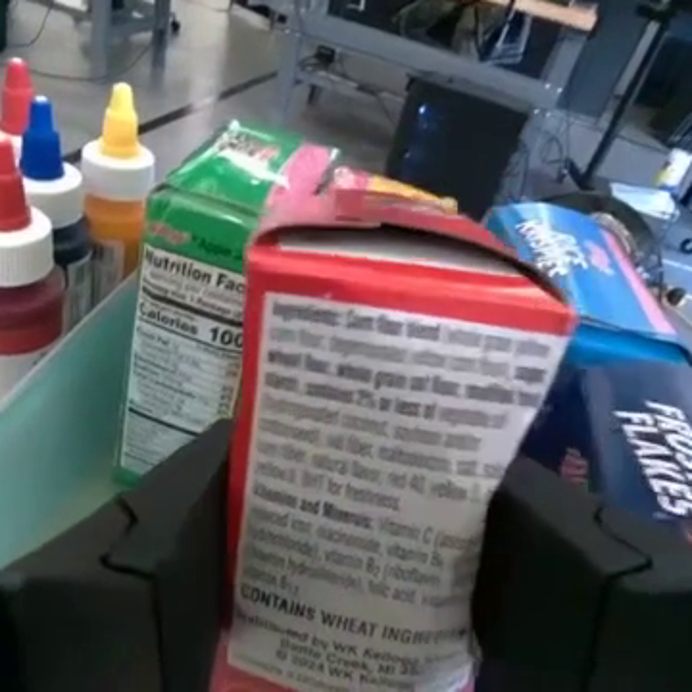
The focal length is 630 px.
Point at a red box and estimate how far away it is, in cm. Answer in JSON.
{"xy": [395, 423], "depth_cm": 7.5}
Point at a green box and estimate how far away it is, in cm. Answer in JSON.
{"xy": [185, 306], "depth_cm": 18.0}
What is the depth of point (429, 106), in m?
2.48
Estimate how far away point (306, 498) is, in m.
0.08
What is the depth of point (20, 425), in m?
0.18
